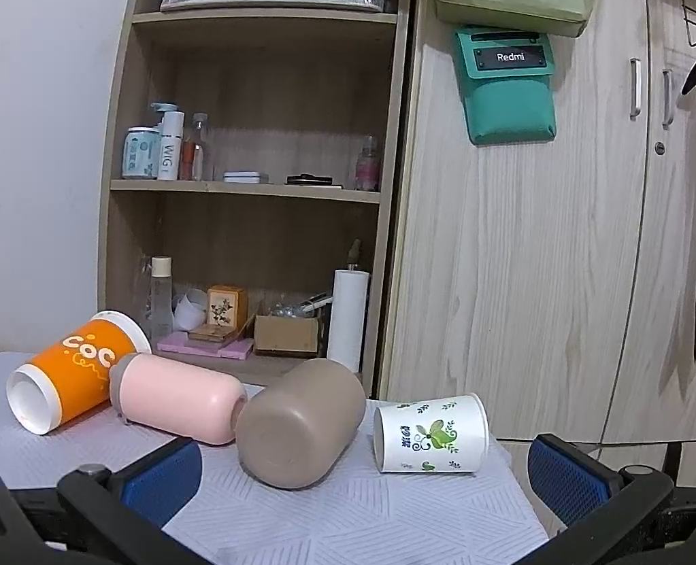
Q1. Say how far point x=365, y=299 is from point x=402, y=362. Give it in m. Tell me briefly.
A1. The direct distance between point x=365, y=299 and point x=402, y=362 works out to 0.16 meters.

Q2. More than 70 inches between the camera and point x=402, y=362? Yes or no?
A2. No.

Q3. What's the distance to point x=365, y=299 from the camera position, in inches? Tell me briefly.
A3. Looking through the camera, point x=365, y=299 is about 36 inches away.

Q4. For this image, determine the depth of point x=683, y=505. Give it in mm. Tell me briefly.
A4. Point x=683, y=505 lies at roughly 73 millimeters from the camera.

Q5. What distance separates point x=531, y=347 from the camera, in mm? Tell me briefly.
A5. Measured from the camera, point x=531, y=347 is 769 millimeters away.

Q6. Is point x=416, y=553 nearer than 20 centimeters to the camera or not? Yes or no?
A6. No.

